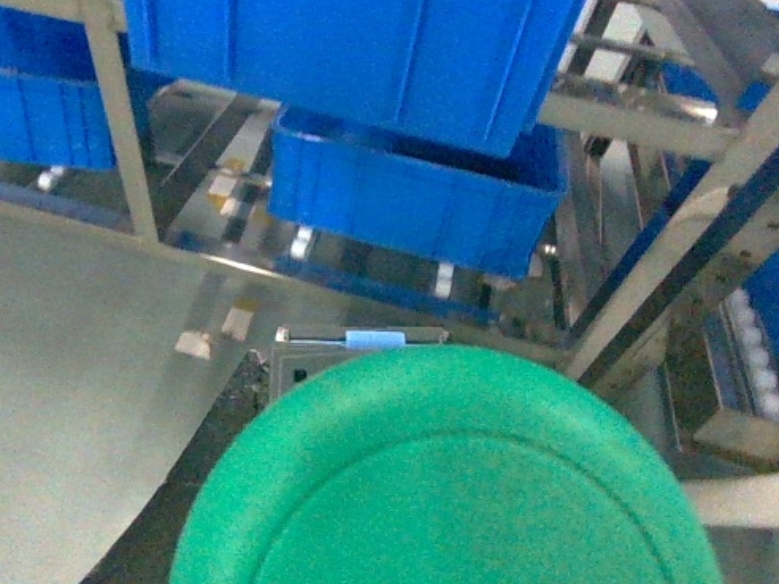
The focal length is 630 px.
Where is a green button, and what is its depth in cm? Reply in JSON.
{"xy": [449, 489], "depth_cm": 7.6}
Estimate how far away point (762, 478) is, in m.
0.768
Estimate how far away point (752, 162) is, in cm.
58.5
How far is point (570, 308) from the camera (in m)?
0.949
